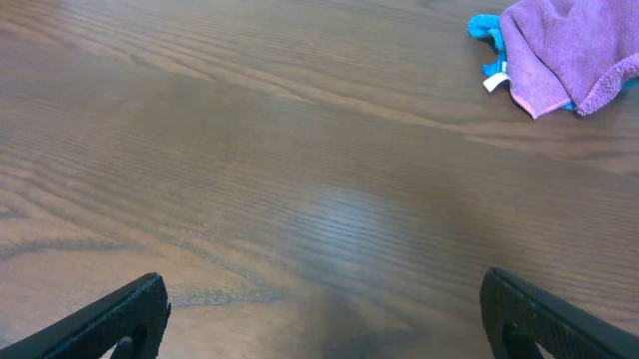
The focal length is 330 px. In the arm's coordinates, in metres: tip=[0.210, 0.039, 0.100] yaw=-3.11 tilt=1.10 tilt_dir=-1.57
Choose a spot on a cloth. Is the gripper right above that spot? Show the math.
Cloth: at (571, 38)
Going straight down, the gripper lands: below the picture
Gap right in the picture: about 0.250 m
Gap up in the picture: about 0.272 m
Picture right, in the arm's axes = (cos(yaw), sin(yaw)) = (cos(-3.11), sin(-3.11)) = (-1.000, -0.032)
Picture up, in the arm's axes = (-sin(yaw), cos(yaw)) = (0.032, -1.000)
Move = gap right * picture right + gap up * picture up = 0.250 * (-1.000, -0.032) + 0.272 * (0.032, -1.000) = (-0.241, -0.280) m
Target = tip + move = (0.210, 0.039) + (-0.241, -0.280) = (-0.031, -0.241) m
Distance to move = sqrt((-0.241)^2 + (-0.280)^2) = 0.369 m
Lined up (within 0.02 m)? 0.369 >= 0.02, so no
